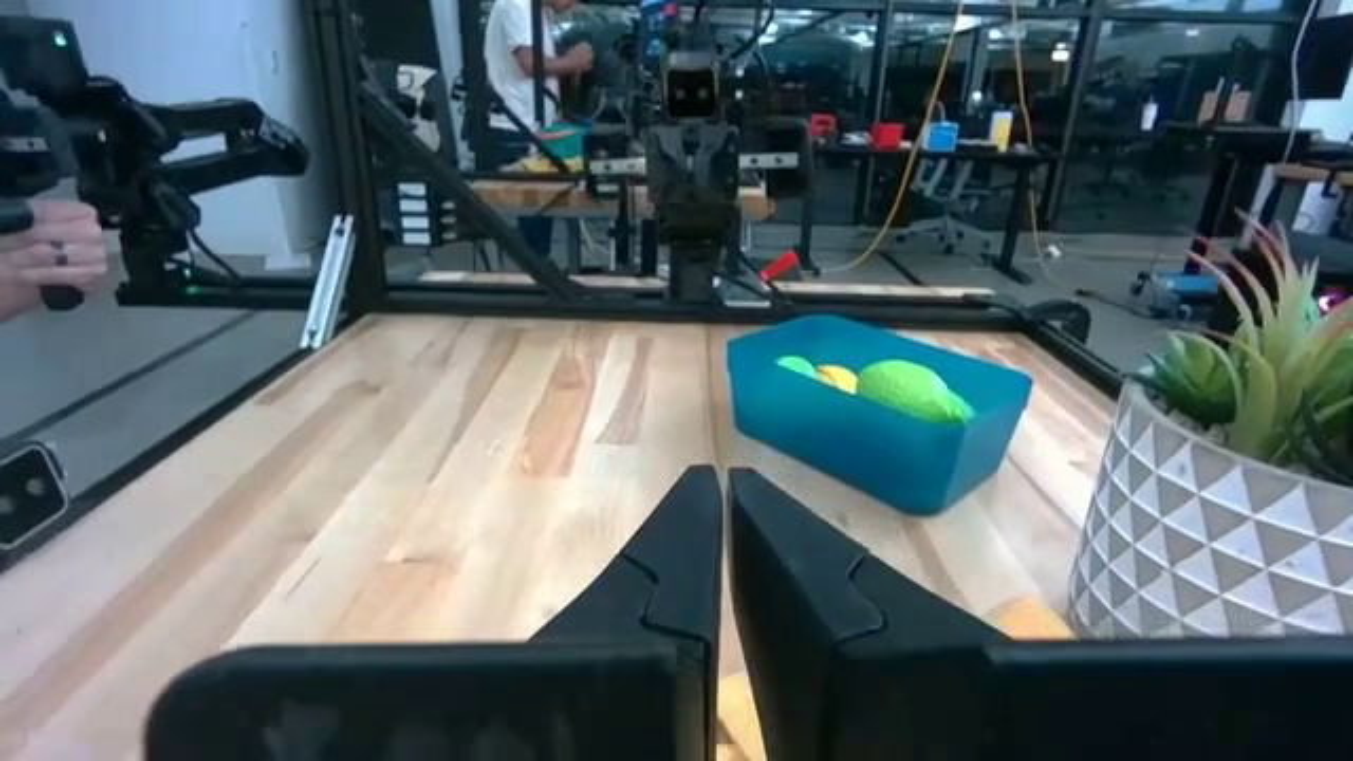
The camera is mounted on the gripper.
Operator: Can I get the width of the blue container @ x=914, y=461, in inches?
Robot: approximately 7.4 in
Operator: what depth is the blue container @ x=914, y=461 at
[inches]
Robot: approximately 16.3 in
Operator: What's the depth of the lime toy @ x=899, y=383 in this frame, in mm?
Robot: approximately 446 mm
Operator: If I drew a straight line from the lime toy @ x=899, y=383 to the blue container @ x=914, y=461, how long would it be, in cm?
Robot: approximately 5.8 cm
